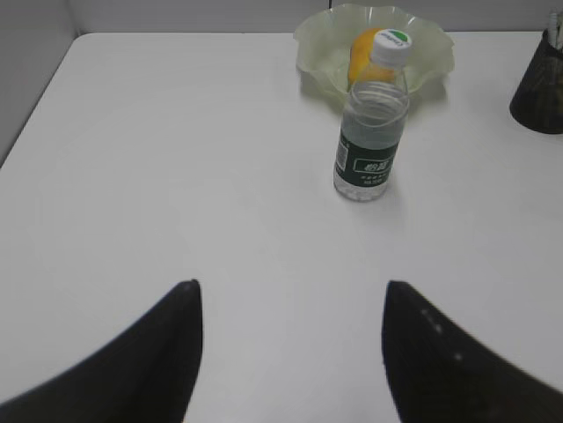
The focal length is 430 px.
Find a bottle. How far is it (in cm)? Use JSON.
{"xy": [376, 107], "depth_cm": 37.1}
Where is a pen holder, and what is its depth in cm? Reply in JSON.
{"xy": [537, 105], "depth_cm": 52.4}
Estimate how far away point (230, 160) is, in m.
0.49
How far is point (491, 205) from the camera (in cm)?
45.3
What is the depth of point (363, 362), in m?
0.34
